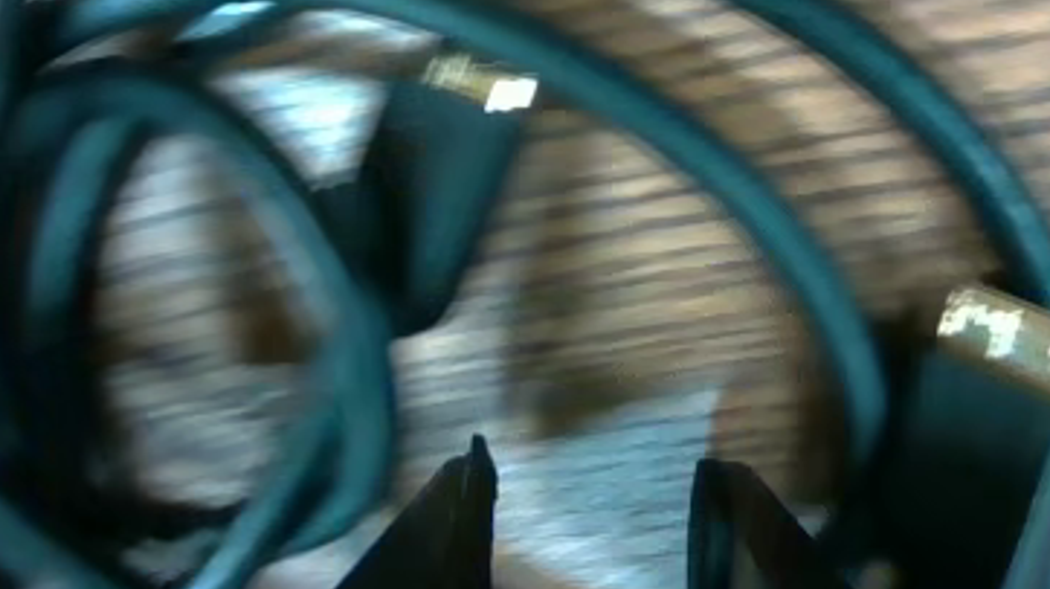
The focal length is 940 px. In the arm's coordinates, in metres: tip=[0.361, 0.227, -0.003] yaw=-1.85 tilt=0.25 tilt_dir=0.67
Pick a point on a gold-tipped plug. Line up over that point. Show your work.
Gold-tipped plug: at (1002, 332)
Spot straight below the gripper: (615, 464)
Offset right in the picture ~ 0.036 m
Offset up in the picture ~ 0.023 m
Picture right, in the arm's axes = (cos(yaw), sin(yaw)) = (cos(-1.85), sin(-1.85)) = (-0.276, -0.961)
Picture up, in the arm's axes = (-sin(yaw), cos(yaw)) = (0.961, -0.276)
Move = offset right * picture right + offset up * picture up = 0.036 * (-0.276, -0.961) + 0.023 * (0.961, -0.276) = (0.012, -0.041) m
Goal = tip + move = (0.361, 0.227) + (0.012, -0.041) = (0.373, 0.186) m
Length of the move = sqrt(0.012**2 + (-0.041)**2) = 0.043 m
Lined up before moving (within 0.02 m)? 0.043 >= 0.02, so no
